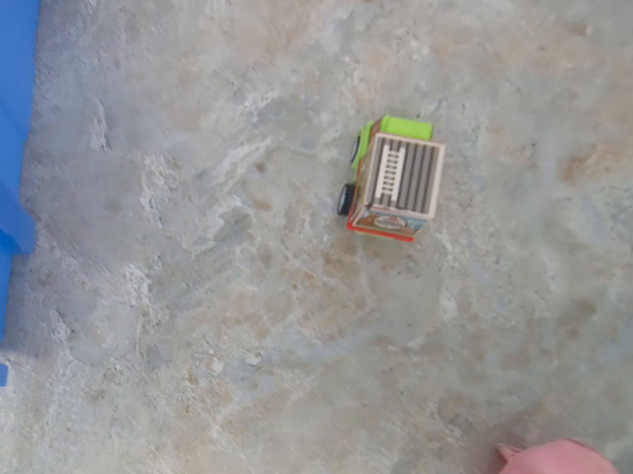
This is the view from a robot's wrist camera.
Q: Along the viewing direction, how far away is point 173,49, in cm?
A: 26.2 centimeters
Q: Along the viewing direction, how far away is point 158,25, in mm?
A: 264 millimeters
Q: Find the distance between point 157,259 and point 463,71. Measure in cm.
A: 16.3 centimeters
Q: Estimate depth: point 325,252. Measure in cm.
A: 24.6 centimeters
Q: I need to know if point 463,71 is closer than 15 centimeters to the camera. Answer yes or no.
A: no
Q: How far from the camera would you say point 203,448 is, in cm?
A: 21.3 centimeters
